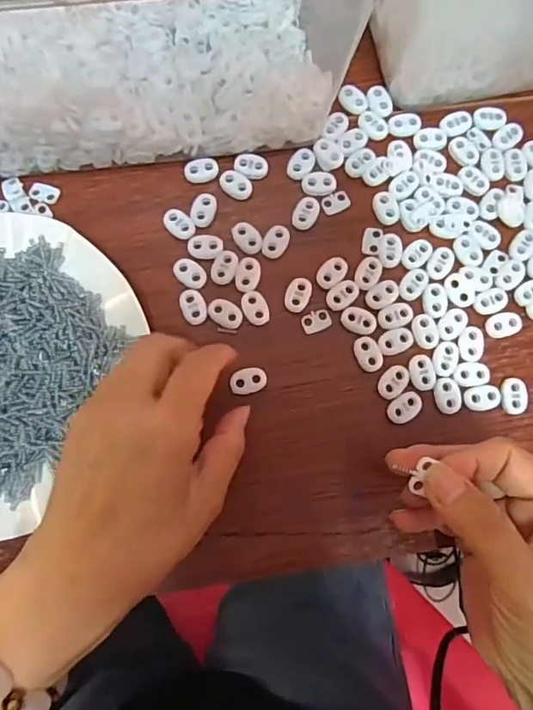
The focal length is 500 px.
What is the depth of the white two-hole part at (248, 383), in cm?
31.3
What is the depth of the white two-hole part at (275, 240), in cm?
32.7
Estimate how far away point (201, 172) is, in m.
0.331
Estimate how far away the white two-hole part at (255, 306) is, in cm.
32.0
